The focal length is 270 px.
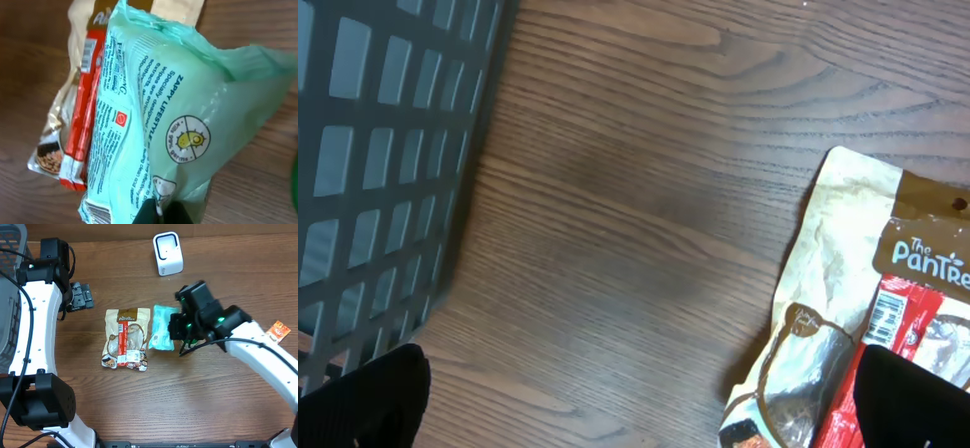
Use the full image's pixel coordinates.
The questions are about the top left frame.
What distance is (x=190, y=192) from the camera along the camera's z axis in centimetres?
8.5

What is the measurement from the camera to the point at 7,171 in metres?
0.397

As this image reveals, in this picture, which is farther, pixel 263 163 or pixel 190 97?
pixel 263 163

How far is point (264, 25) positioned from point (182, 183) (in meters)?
0.177

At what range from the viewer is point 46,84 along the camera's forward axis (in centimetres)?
34.9

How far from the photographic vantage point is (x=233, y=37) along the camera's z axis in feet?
0.734

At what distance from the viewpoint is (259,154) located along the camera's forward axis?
8.44 inches

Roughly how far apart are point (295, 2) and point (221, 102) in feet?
0.563

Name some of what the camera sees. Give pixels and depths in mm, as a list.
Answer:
- packet [162, 124]: 80 mm

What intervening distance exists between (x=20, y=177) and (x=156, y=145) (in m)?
0.359

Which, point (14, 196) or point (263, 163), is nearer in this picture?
point (263, 163)

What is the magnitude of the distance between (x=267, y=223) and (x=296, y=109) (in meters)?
0.094

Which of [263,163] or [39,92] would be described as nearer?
[263,163]

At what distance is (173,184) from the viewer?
0.266ft

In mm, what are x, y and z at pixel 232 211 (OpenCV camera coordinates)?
(72, 85, 227)

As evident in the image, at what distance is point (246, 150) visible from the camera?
0.220 metres

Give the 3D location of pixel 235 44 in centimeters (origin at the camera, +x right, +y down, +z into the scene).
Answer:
(7.3, -5.6, 22.2)

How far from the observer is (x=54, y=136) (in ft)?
1.019
